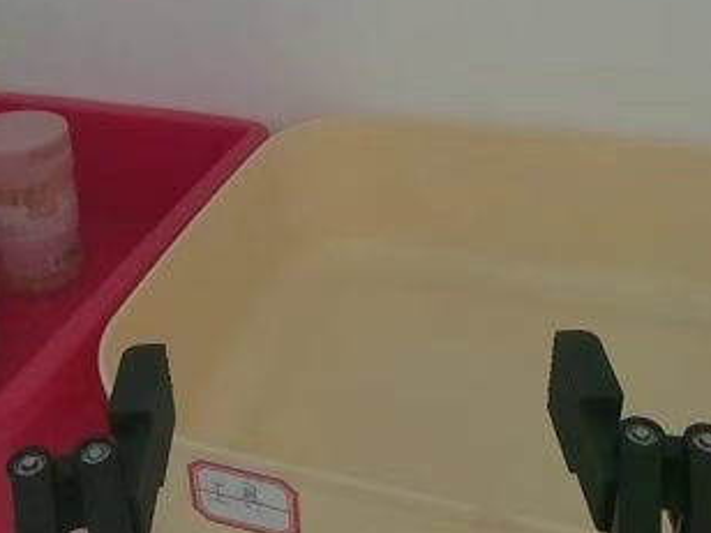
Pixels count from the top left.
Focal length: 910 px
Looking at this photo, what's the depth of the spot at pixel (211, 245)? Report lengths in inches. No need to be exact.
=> ~15in
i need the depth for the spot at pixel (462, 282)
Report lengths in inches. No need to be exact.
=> ~18in
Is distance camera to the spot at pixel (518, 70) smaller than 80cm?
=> Yes
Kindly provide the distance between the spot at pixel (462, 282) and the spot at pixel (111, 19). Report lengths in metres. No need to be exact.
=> ~0.23m
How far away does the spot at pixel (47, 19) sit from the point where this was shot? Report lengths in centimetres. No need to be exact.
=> ~48cm
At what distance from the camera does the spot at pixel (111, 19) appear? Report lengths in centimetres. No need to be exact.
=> ~47cm
